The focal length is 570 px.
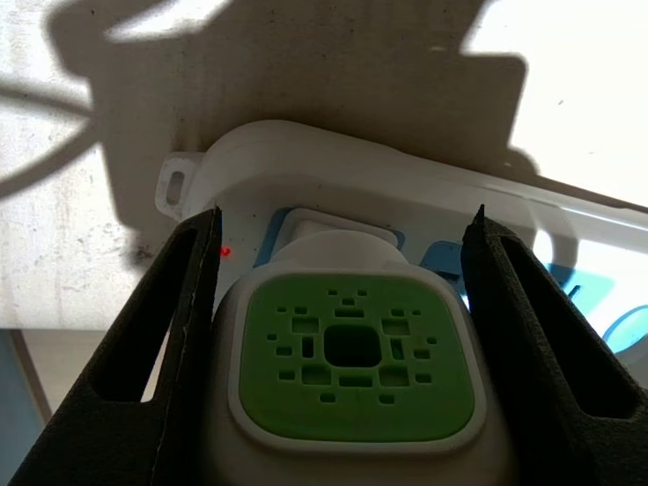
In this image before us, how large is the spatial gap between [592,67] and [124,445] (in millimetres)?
156

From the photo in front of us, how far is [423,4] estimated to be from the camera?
14.8cm

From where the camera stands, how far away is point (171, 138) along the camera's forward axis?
16.6 cm

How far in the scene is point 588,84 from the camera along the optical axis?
0.544 feet

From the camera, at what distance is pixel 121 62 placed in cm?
15.1

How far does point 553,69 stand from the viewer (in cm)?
16.2

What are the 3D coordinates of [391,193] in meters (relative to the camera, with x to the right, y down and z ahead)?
(0.017, -0.012, 0.144)

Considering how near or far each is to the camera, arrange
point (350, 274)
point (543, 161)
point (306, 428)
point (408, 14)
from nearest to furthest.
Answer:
point (306, 428) → point (350, 274) → point (408, 14) → point (543, 161)

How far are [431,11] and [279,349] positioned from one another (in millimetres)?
105

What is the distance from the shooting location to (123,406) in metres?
0.073

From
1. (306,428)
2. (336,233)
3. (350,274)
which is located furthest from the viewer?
(336,233)

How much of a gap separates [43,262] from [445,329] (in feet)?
0.499

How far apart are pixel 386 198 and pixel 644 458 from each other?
87mm

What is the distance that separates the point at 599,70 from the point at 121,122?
13.5 cm

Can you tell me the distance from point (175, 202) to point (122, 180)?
20mm

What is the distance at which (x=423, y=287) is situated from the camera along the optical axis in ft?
0.316

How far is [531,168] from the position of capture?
0.182 meters

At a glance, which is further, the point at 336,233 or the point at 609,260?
the point at 609,260

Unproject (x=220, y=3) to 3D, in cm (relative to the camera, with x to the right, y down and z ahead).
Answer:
(-2.6, -6.0, 14.4)

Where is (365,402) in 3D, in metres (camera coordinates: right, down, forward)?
(0.006, 0.022, 0.080)

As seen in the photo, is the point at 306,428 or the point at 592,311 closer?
the point at 306,428

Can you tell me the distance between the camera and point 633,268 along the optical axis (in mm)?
164
